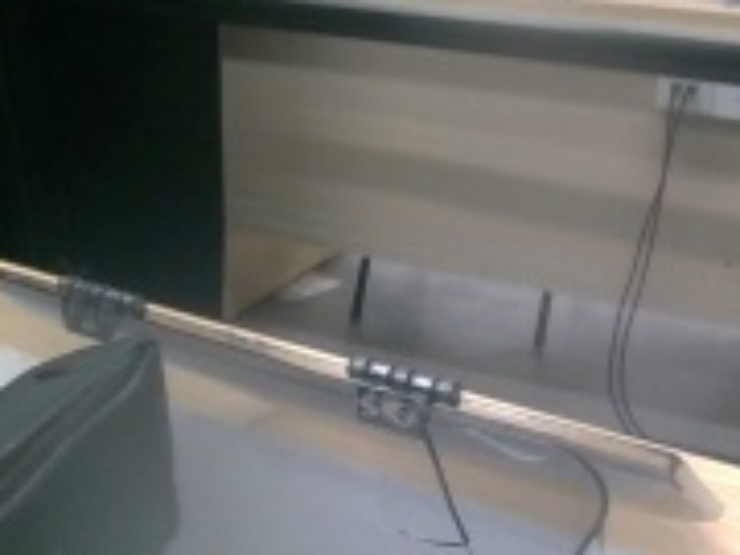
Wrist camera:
I'd like the distance from the camera to the spot at (x=256, y=34). Give it in feet. Just the number.

5.5

Verify: the spot at (x=594, y=133) has smaller depth from the camera than the spot at (x=548, y=483). Return a boolean.

False

Work out how far the spot at (x=532, y=343) is from the camera's viewpoint. Give it in feet. Just the number.

6.2

How far is the spot at (x=367, y=47) from me, looking through this camera, in feet? Just the number.

5.1

